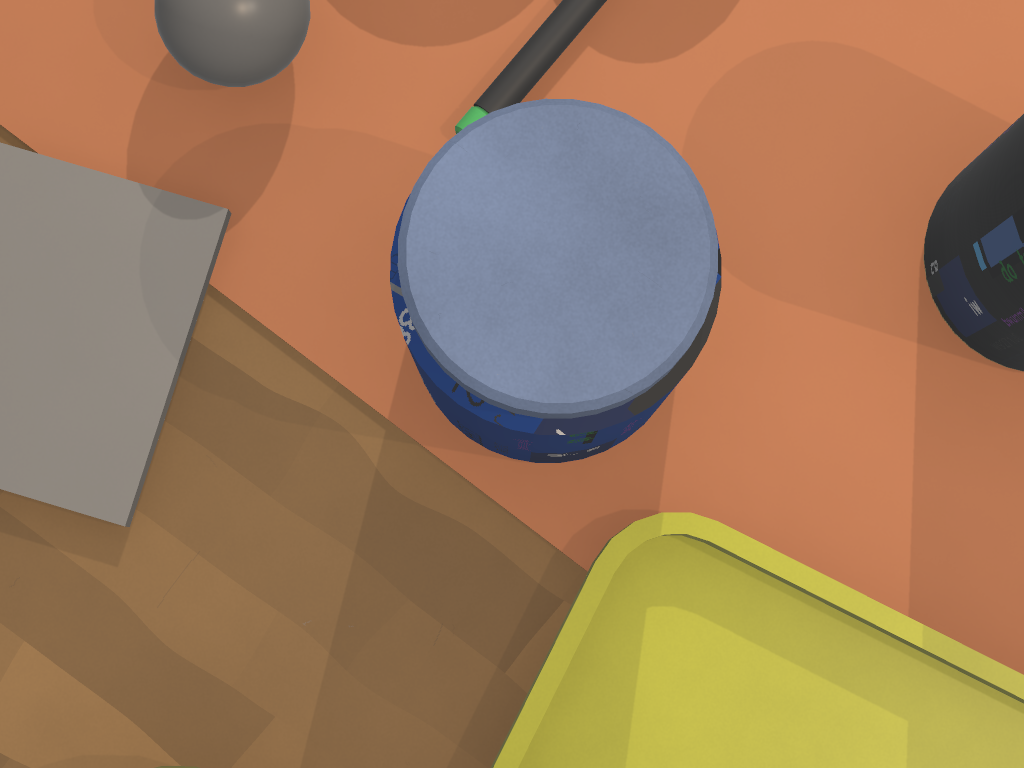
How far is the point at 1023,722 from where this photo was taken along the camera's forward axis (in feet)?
1.451

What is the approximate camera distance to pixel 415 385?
1.500ft

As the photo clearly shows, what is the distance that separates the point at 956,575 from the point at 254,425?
202 mm

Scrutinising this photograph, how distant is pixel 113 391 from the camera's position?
1.481ft

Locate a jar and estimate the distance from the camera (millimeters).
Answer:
(555, 277), 350 millimeters

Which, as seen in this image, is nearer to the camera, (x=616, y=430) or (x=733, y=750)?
(x=616, y=430)

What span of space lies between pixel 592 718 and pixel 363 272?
0.462 feet

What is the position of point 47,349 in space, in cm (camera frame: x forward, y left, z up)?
(45.3, 13.0, 1.0)

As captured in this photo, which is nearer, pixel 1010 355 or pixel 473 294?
pixel 473 294

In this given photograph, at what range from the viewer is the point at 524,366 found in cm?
34.7

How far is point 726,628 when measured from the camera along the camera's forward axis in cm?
44.5

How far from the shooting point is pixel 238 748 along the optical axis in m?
0.447

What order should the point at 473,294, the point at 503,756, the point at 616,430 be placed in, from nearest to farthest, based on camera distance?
1. the point at 473,294
2. the point at 616,430
3. the point at 503,756

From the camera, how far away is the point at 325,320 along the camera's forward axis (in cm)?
45.9

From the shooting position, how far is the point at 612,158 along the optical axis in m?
0.353

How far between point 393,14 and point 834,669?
0.739 ft

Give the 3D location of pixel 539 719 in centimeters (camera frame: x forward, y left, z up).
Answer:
(43.0, -0.7, -8.9)

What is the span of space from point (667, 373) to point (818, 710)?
0.443ft
